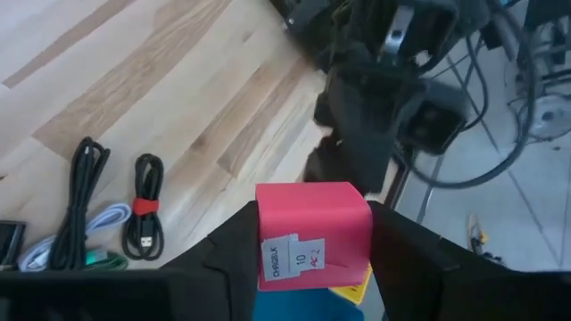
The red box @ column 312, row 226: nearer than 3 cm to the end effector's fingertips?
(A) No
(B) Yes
B
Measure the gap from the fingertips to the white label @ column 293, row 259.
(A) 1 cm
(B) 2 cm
B
